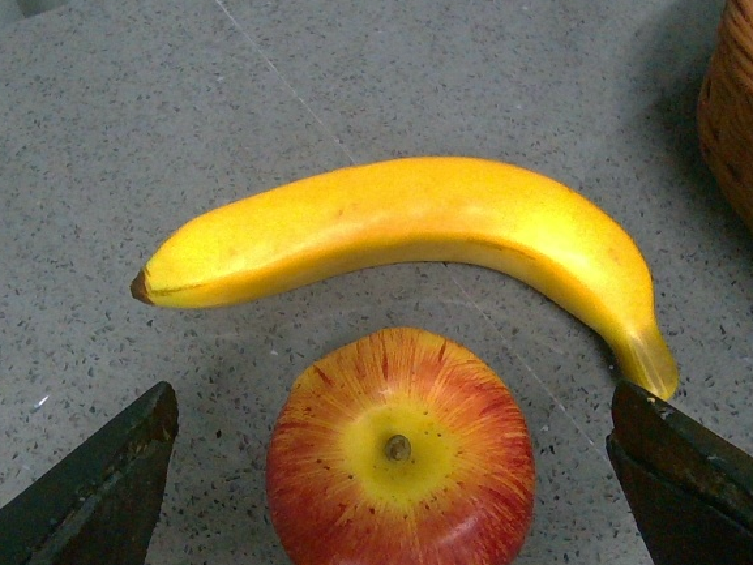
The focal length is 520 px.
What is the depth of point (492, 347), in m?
0.20
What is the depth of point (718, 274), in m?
0.21
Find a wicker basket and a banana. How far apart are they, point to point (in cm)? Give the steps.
Wicker basket: pixel (728, 88), depth ≈ 20.1 cm
Banana: pixel (503, 218), depth ≈ 18.3 cm
Gap in the image plane ≈ 10.9 cm
Depth gap = 20.1 − 18.3 = 1.8 cm
Distance = √(gap in the image plane² + depth gap²) = √(10.9² + 1.8²) = 11.0 cm
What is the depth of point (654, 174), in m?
0.24
